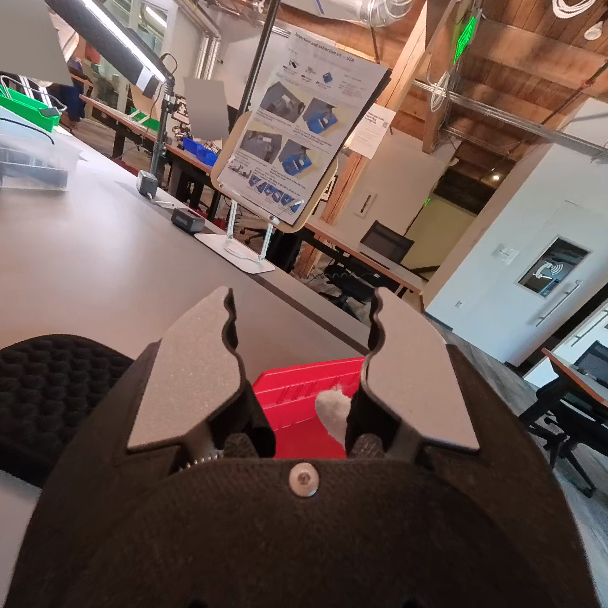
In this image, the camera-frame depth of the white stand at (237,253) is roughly 30.2 inches.
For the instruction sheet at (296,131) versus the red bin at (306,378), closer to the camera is the red bin.
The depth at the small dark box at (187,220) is 29.1 inches.
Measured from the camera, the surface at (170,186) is 111.4 inches away.
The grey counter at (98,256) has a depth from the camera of 18.2 inches.
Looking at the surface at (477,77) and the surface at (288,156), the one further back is the surface at (477,77).
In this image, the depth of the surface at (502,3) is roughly 107.1 inches.
